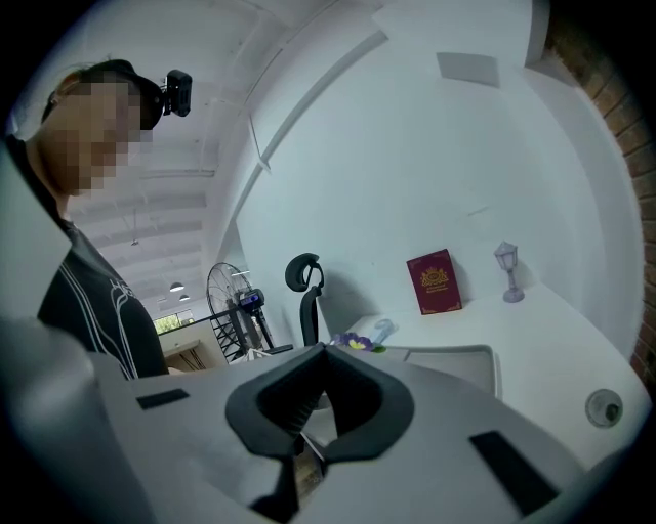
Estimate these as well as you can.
Between the flower at (356, 340) and pixel (465, 212), the more distant from the lens is pixel (465, 212).
From where the picture was taken, the tray at (450, 359) is about 9.8in away.
Pixel (193, 324) appears at a camera distance of 71.9in.
